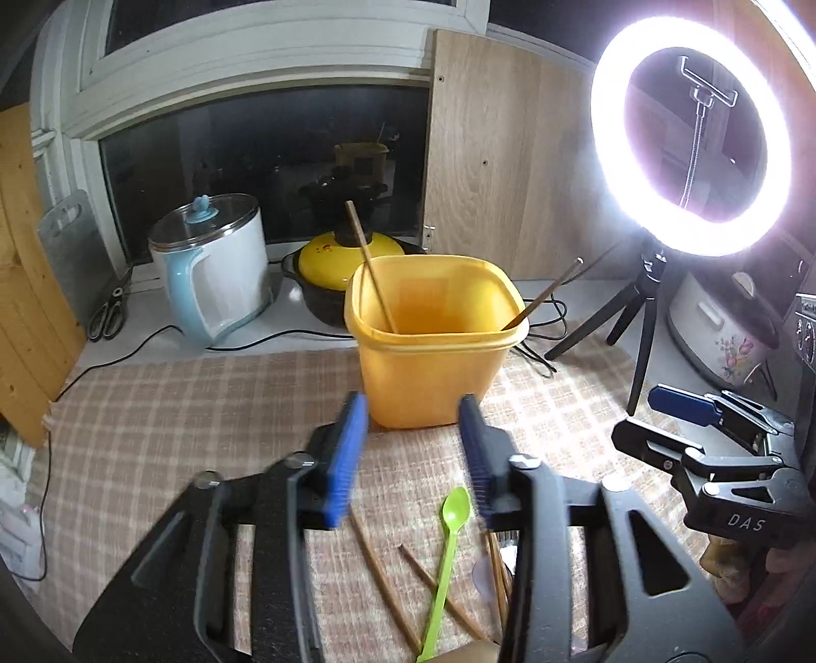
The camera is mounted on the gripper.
[request] In the photo, does the yellow plastic container at (x=433, y=357) lie right or left of the black tripod at (x=647, y=330)? Answer in JSON.
[reply] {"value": "left"}
[request] Someone wants to drag the green plastic spoon at (x=449, y=551) to the black tripod at (x=647, y=330). Do they drag it right or left in the picture? Answer in JSON.
[reply] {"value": "right"}
[request] Horizontally in the photo, is the path from the black tripod at (x=647, y=330) to the yellow lid at (x=331, y=265) to the right or to the left? Answer in JSON.
[reply] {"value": "left"}
